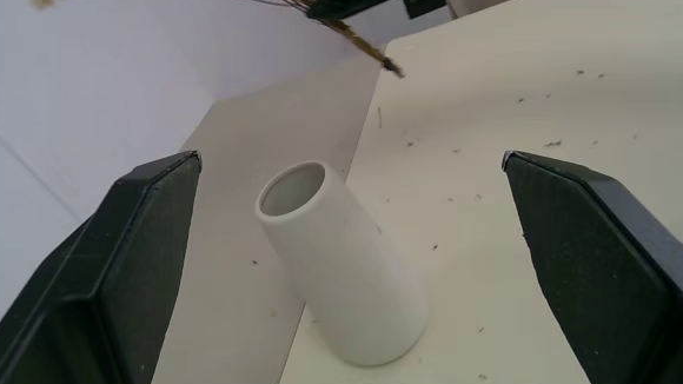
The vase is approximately 0.072m in width.
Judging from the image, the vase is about 0.151m long.
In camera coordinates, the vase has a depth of 0.314m.
